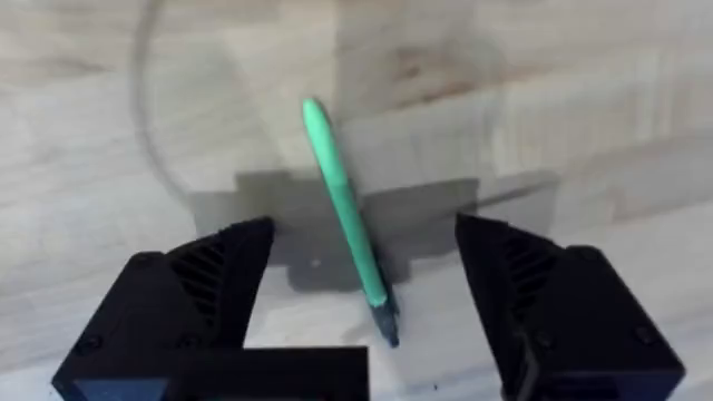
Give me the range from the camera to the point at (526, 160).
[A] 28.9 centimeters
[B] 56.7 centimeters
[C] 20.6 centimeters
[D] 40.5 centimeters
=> C
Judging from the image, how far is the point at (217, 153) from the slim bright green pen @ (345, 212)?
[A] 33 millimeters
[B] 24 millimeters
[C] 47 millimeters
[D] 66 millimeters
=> D
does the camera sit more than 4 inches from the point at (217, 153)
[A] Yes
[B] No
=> A
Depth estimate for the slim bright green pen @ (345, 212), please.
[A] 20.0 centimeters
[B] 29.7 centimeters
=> A
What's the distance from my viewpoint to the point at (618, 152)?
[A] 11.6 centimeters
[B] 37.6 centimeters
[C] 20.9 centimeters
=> C
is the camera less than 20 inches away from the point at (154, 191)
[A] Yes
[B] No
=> A
